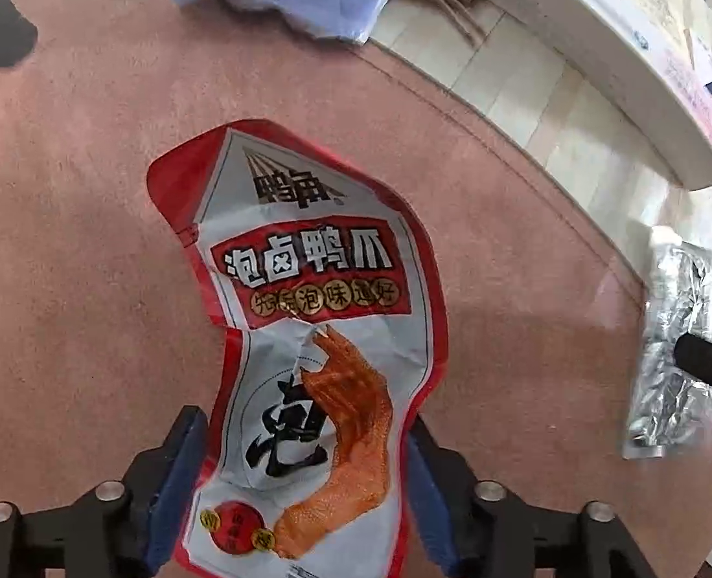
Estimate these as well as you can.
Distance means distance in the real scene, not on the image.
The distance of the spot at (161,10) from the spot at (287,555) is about 0.207 meters.
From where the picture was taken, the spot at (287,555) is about 0.091 meters away.
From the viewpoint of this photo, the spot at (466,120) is 0.143 meters away.
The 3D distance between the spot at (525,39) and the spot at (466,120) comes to 0.063 meters.
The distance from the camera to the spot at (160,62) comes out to 0.125 meters.
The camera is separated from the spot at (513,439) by 0.144 meters.
